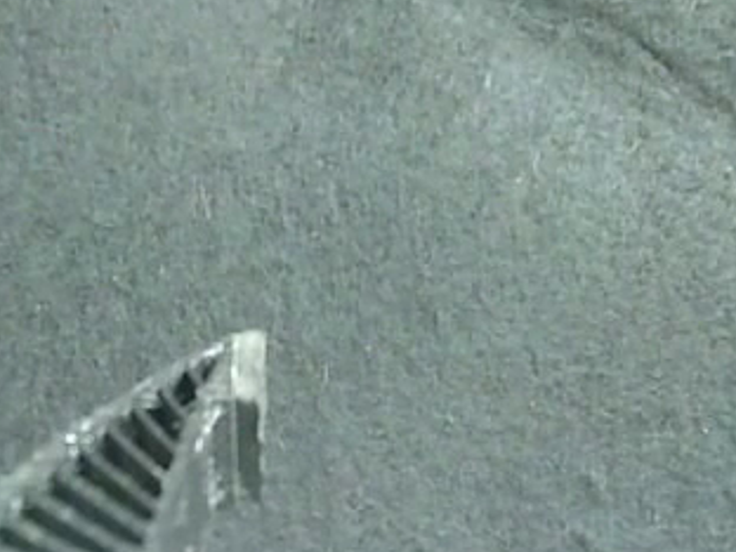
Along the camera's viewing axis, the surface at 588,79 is 19.4 cm out.
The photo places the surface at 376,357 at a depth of 17.3 cm.
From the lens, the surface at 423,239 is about 18.0 cm away.
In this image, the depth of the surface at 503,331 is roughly 17.8 cm.
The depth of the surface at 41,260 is 16.8 cm.
